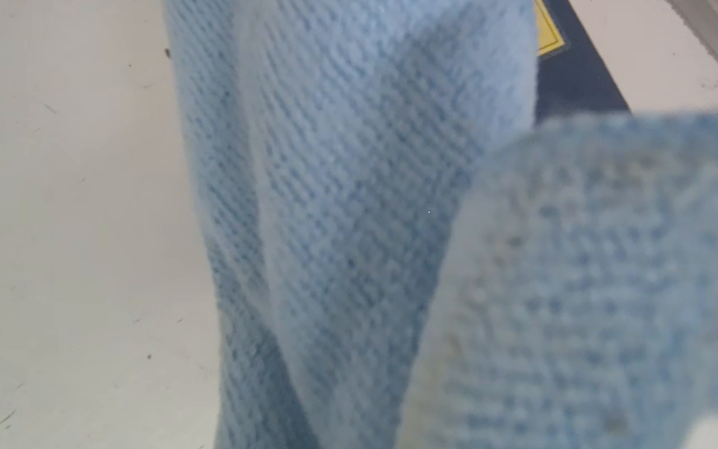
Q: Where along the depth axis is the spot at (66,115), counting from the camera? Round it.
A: 0.22m
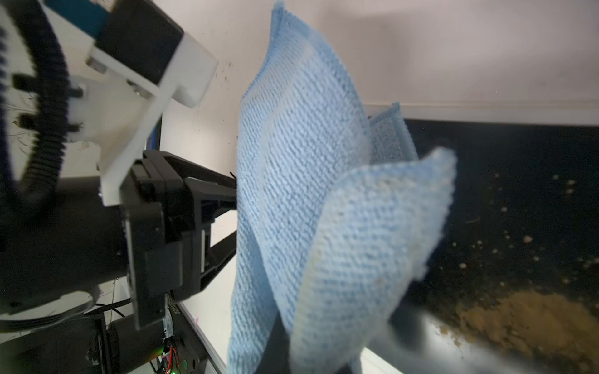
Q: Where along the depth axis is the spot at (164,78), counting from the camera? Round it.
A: 0.10m
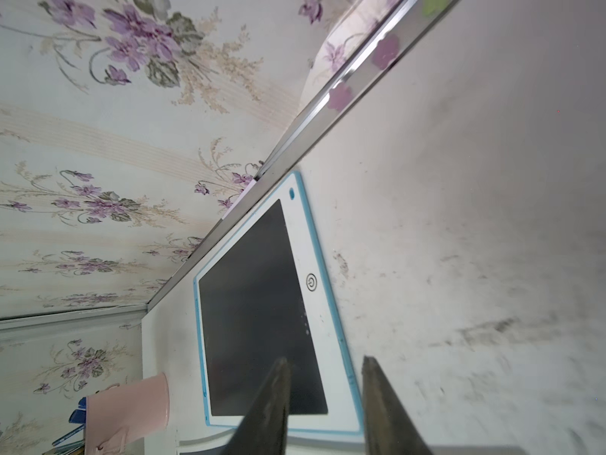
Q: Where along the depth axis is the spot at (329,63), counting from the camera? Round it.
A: 0.21m
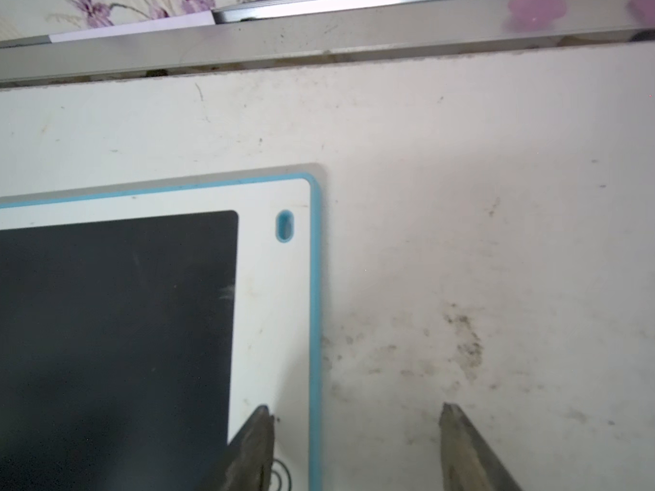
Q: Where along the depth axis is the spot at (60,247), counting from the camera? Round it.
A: 0.13m
